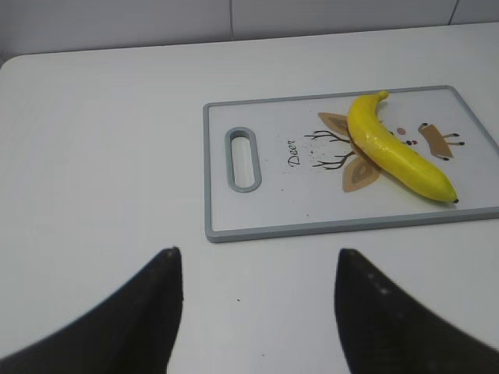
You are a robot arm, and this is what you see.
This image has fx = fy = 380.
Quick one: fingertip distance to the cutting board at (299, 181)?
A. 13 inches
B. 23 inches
A
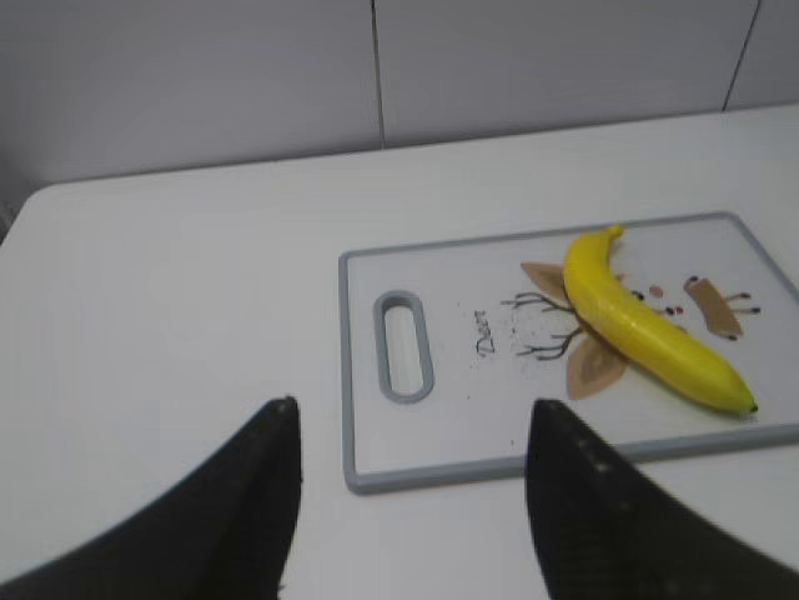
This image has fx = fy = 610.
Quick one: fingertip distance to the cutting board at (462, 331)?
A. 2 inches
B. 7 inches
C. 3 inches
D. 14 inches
D
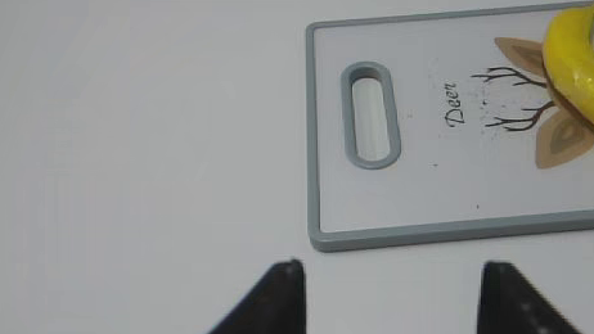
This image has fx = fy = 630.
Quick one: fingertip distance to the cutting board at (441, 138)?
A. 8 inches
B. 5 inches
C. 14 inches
C
